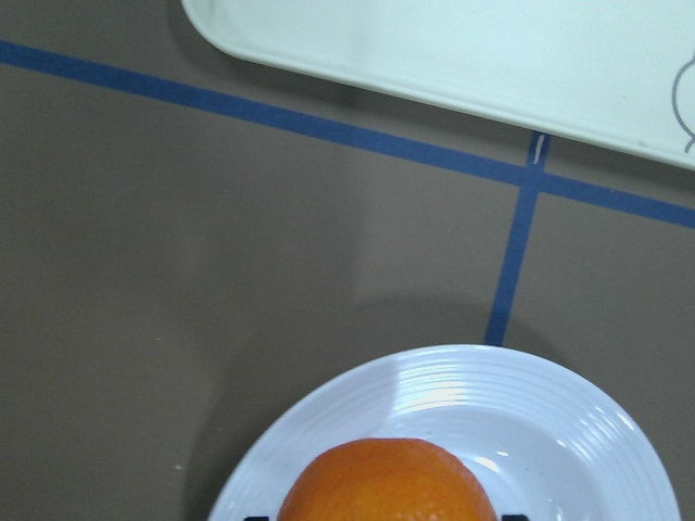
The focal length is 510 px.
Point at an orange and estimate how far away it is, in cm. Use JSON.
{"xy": [388, 484], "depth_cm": 14.8}
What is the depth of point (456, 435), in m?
0.232
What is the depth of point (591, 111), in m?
0.257
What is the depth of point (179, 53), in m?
0.237
